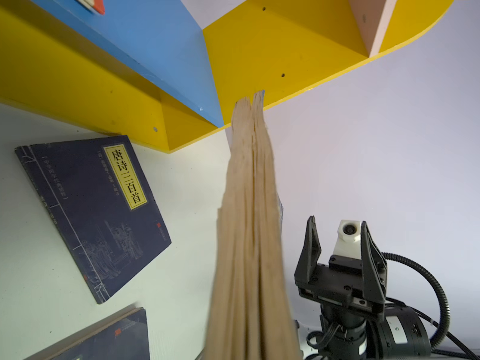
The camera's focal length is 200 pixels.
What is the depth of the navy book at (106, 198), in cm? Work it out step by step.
Actual size ~ 13.5 cm
Edge pixels: (56, 226), (145, 178)
Apparent size = sqrt((145 - 56)**2 + (226 - 178)**2) = 101 px
Distance = focal length * actual size / apparent size = 200 * 13.5 / 101 = 26.7 cm
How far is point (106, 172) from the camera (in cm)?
29.0
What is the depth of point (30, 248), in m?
0.20
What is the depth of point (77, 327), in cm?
22.1
